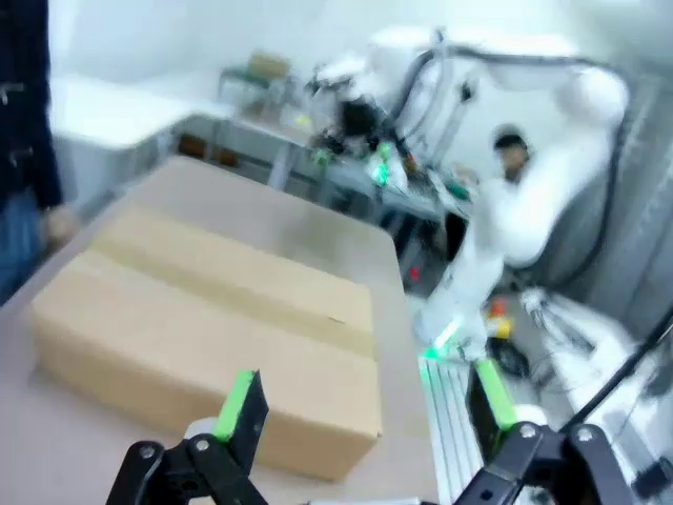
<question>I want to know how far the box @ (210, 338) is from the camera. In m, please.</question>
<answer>around 0.34 m</answer>
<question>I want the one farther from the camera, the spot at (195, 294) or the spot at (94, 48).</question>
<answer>the spot at (94, 48)</answer>
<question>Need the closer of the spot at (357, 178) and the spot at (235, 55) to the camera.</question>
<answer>the spot at (357, 178)</answer>
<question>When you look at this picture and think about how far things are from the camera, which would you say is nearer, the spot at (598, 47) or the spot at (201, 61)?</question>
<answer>the spot at (598, 47)</answer>
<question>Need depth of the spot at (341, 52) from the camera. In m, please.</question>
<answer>around 2.51 m</answer>
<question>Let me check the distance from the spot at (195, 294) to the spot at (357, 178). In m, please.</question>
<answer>around 1.52 m</answer>
